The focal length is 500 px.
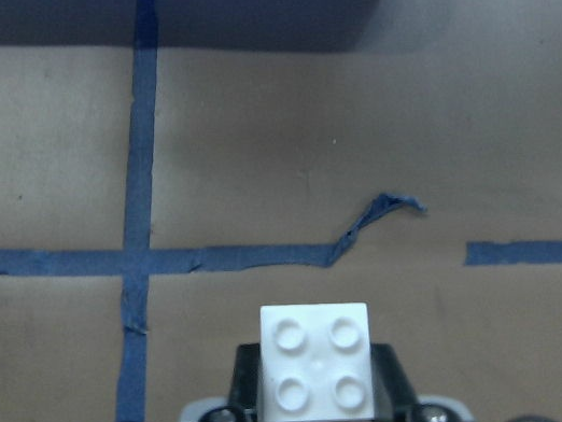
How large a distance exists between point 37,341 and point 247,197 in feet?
0.312

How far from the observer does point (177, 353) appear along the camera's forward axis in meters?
0.187

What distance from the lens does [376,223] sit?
0.692 ft

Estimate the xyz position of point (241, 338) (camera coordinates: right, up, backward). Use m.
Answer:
(-0.015, -0.049, -0.192)

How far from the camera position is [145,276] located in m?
0.194

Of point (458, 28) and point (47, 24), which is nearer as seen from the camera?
point (47, 24)

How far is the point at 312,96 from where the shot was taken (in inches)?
8.82

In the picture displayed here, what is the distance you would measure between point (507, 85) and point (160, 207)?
0.173m

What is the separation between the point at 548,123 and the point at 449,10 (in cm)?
7.4

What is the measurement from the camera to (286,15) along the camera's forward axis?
0.234 m

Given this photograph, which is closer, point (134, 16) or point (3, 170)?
point (3, 170)

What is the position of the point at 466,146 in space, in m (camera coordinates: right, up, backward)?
(0.085, 0.029, -0.226)

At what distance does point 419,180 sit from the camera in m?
0.218

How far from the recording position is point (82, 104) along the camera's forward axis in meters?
0.210

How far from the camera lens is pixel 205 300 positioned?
0.636 ft

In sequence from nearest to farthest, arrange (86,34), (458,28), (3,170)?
1. (3,170)
2. (86,34)
3. (458,28)

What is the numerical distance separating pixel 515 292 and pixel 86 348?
0.563ft

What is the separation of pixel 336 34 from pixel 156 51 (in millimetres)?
84

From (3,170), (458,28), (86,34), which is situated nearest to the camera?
(3,170)

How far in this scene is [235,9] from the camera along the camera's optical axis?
0.231m

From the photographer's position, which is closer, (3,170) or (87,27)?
(3,170)

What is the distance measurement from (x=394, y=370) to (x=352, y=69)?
0.143 meters

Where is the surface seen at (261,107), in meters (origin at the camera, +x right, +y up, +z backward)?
(-0.009, 0.046, -0.220)
